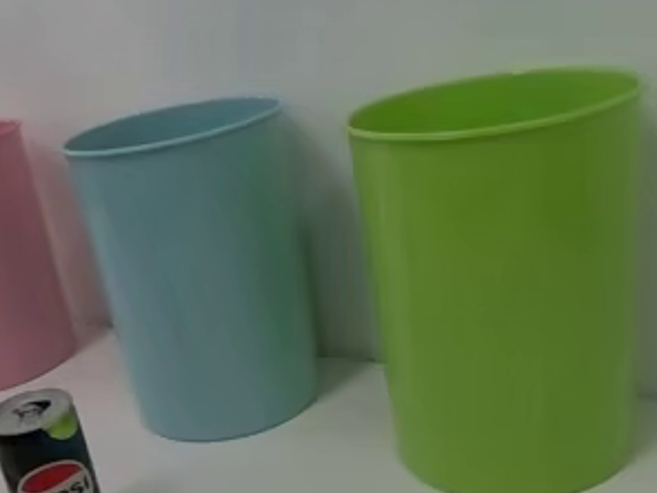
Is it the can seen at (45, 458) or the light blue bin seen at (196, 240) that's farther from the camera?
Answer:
The more distant is the light blue bin.
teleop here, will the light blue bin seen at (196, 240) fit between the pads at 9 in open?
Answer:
Yes
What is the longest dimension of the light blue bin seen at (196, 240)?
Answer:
267 mm.
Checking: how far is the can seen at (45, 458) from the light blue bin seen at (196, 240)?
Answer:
My estimate is 180 mm.
